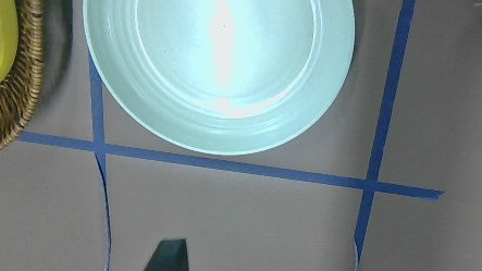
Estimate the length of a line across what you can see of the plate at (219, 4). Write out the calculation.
Physical size ≈ 19.5 cm
Opposite edges: (84, 18), (354, 18)
Size in pixels = 354 - 84 = 270 px
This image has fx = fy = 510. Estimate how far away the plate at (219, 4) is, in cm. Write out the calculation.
Depth = focal length * physical size / size in pixels = 510 * 19.5 / 270 = 36.8 cm
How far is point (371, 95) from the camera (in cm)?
40.3
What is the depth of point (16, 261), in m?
0.501
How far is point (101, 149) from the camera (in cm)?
44.1
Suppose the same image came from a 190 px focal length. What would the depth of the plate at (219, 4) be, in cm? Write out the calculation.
Depth = focal length * physical size / size in pixels = 190 * 19.5 / 270 = 13.7 cm
